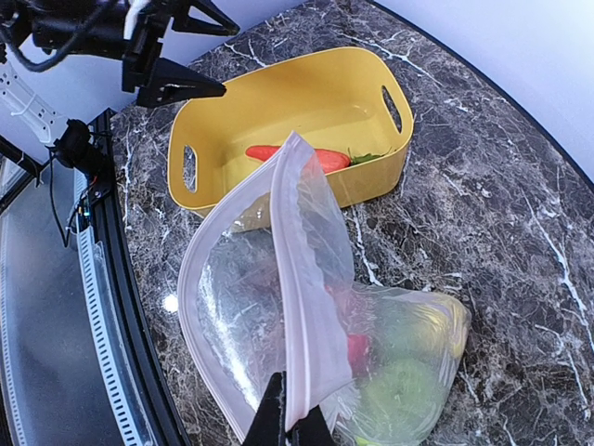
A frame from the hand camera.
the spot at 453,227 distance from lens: 38.3 centimetres.
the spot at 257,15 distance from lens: 68.2 centimetres.
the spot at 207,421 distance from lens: 36.5 centimetres.
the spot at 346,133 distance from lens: 48.2 centimetres.
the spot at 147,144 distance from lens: 61.1 centimetres.
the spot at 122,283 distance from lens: 48.7 centimetres.
